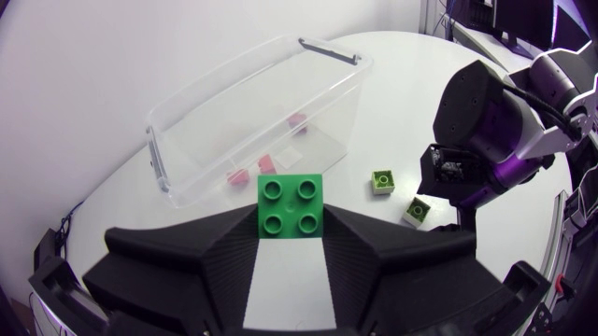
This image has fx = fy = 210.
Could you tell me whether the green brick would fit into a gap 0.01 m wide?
Nope
